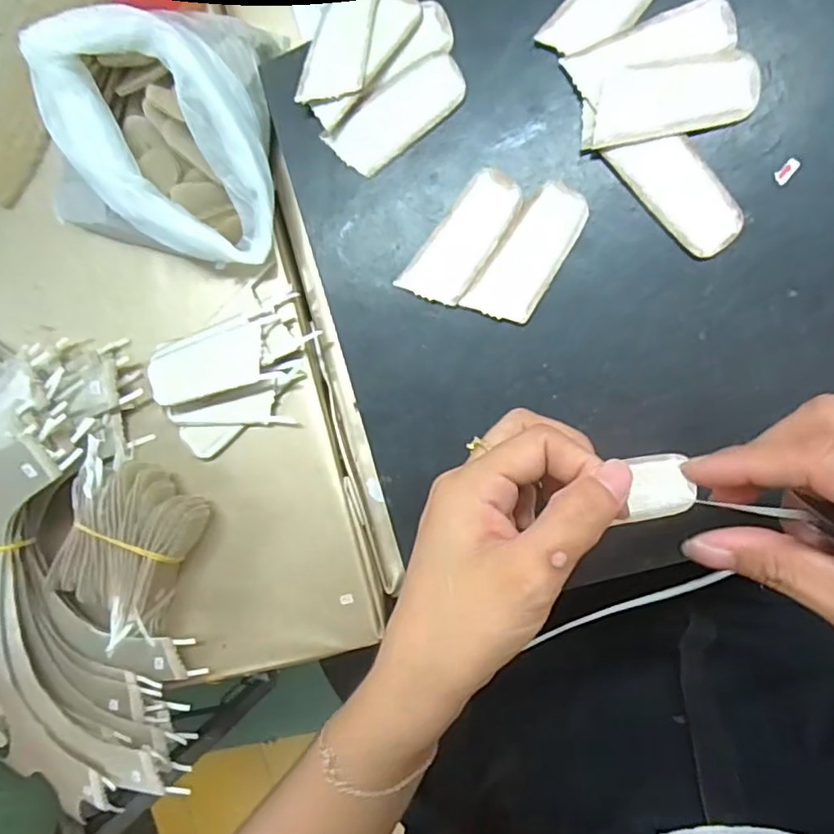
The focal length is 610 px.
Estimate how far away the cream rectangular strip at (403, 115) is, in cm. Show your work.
Endpoints: (339, 158), (457, 64)
True size ≈ 7.5 cm
Size in the image = √((457 - 339)² + (158 - 64)²) = 151 px
Distance from the camera = focal length × true size / size in the image = 610 × 7.5 / 151 = 30.3 cm
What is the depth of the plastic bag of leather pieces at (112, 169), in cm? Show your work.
Endpoints: (19, 49), (281, 49)
True size ≈ 13.6 cm
Size in the image = 281 - 19 = 262 px
Distance from the camera = focal length × true size / size in the image = 610 × 13.6 / 262 = 31.7 cm
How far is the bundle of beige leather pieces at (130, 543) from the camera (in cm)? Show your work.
Endpoints: (162, 468), (91, 622)
True size ≈ 9.8 cm
Size in the image = √((162 - 91)² + (622 - 468)²) = 170 px
Distance from the camera = focal length × true size / size in the image = 610 × 9.8 / 170 = 35.2 cm
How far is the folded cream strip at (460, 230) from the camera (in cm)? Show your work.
Endpoints: (511, 179), (421, 298)
True size ≈ 7.4 cm
Size in the image = √((511 - 421)² + (298 - 179)²) = 149 px
Distance from the camera = focal length × true size / size in the image = 610 × 7.4 / 149 = 30.3 cm
